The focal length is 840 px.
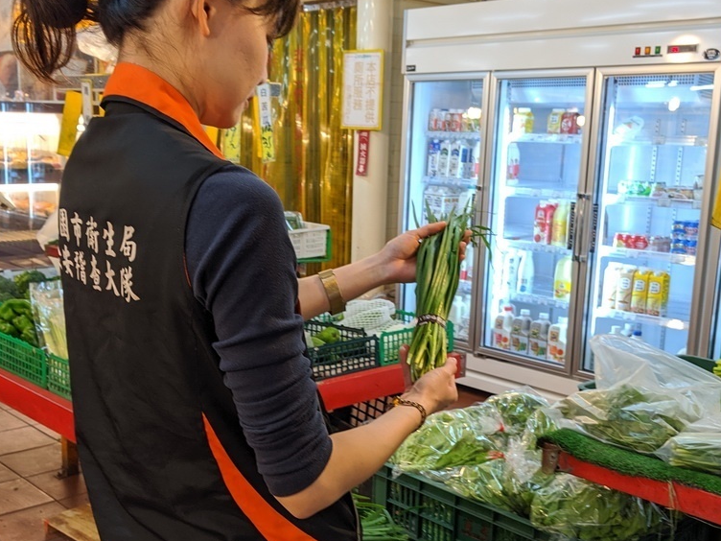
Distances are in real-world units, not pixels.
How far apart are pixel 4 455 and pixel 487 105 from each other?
3531 mm

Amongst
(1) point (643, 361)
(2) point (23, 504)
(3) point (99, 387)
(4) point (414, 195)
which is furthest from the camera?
(4) point (414, 195)

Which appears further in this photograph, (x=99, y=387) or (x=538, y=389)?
(x=538, y=389)

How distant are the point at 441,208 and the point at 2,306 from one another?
328cm

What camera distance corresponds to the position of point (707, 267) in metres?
4.49

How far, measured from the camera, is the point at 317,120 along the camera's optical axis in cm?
673

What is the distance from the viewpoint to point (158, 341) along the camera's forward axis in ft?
3.54

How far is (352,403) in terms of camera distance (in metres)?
3.05

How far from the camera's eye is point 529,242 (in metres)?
5.52

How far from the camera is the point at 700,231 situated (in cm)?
452

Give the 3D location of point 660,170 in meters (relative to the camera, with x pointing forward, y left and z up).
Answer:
(5.06, -1.81, 0.60)

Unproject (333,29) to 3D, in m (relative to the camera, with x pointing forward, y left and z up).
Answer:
(6.52, 0.21, 1.88)

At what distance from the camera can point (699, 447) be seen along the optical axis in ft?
6.65

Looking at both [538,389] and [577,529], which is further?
[538,389]

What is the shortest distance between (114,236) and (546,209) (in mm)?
4610

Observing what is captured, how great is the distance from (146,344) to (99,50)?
2.10 feet

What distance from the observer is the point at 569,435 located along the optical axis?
2237 millimetres

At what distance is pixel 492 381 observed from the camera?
18.8ft

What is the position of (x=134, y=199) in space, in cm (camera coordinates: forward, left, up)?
(106, 29, 9)

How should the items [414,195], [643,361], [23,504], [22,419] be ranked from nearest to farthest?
1. [643,361]
2. [23,504]
3. [22,419]
4. [414,195]

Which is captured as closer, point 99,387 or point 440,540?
point 99,387

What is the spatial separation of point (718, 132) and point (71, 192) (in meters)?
3.96

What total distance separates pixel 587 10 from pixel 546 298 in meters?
1.83
